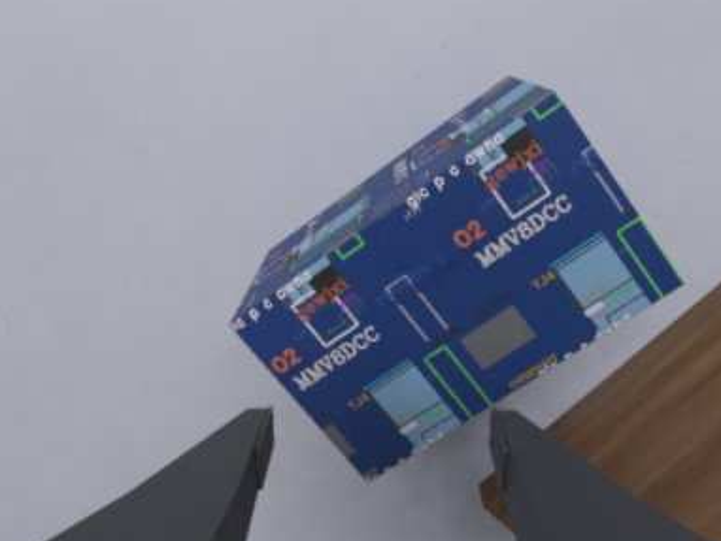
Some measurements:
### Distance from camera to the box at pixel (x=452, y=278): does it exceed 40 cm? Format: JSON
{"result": false}

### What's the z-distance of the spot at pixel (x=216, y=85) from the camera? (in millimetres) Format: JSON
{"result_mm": 264}

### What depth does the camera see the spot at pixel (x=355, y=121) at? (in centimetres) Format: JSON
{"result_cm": 26.7}

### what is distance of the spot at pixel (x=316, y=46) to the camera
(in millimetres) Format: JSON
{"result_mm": 256}

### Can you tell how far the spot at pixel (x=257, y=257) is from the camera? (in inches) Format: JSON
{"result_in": 11.5}

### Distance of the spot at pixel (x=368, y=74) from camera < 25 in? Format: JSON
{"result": true}

